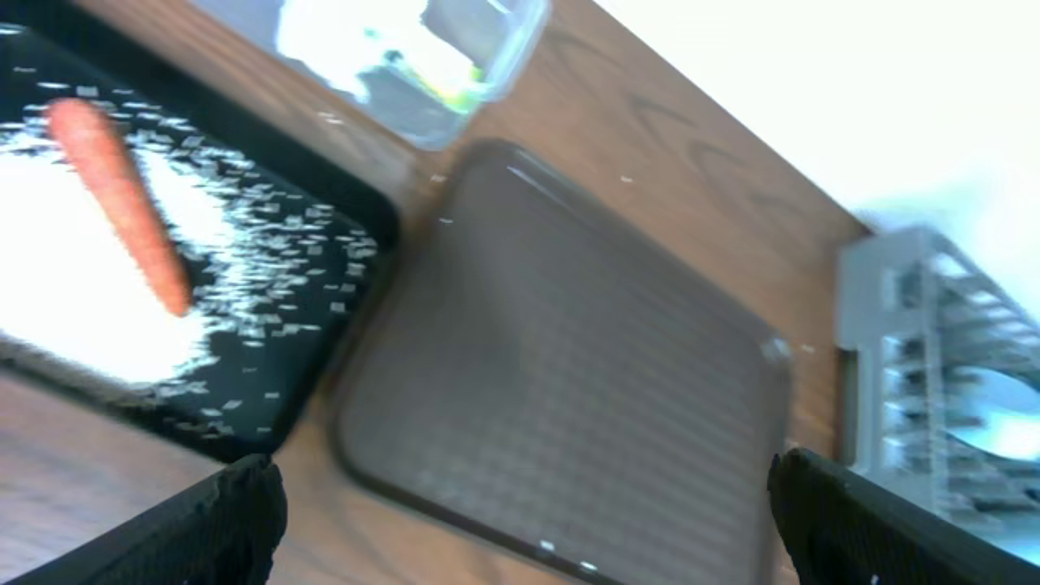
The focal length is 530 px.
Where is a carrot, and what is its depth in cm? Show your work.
Location: (85, 132)
Edge pixels: (62, 100), (189, 294)
Size in the image = √((189 − 62)² + (294 − 100)²) = 232 px
Actual size ≈ 12.2 cm
Depth = focal length × actual size ÷ size in the image = 530 × 12.2 ÷ 232 = 27.9 cm
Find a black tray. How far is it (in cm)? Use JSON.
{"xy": [67, 56], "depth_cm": 31.6}
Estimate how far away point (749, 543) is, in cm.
46.9
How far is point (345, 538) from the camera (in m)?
0.315
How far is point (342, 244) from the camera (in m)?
0.365
